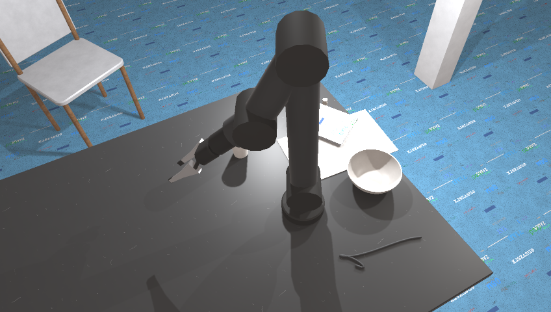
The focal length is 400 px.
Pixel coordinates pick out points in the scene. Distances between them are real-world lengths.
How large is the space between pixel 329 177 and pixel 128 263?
0.643 meters

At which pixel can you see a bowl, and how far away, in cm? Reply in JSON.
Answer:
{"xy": [374, 171], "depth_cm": 126.3}

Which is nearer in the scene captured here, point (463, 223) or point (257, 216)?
point (257, 216)

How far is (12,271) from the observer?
1.093 m

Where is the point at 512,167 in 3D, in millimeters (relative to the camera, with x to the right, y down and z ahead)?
(1352, 65, 2262)

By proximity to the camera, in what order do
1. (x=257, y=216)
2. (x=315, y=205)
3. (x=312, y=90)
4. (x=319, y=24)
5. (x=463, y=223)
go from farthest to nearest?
(x=463, y=223) → (x=257, y=216) → (x=315, y=205) → (x=312, y=90) → (x=319, y=24)

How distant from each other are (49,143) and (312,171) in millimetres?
2117

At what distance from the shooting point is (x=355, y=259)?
1078mm

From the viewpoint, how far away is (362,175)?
4.117ft

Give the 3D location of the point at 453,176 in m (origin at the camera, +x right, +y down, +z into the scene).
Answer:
(1.003, 0.115, 2.235)

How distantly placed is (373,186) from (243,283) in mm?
491

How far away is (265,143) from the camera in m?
0.885

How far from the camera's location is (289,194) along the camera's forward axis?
3.469 feet

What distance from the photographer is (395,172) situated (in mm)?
1227

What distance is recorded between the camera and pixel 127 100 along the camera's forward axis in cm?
271.0

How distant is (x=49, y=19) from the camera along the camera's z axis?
7.204 feet

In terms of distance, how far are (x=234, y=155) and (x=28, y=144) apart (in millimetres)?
1830

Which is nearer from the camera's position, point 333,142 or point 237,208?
point 237,208
